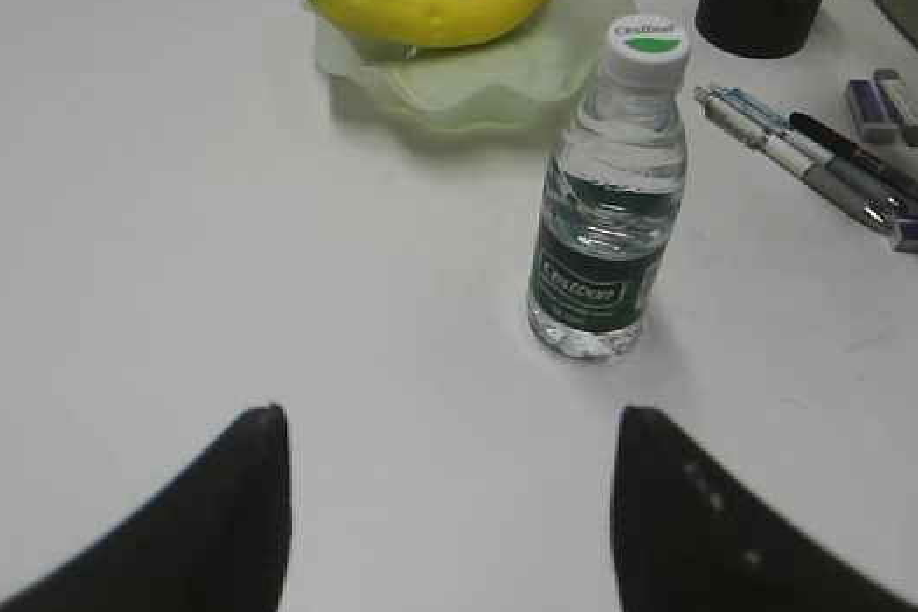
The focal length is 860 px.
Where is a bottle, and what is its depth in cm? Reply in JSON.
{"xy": [609, 200], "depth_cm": 34.1}
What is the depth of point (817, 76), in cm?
58.8
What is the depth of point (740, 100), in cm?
55.2
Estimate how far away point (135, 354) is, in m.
0.426
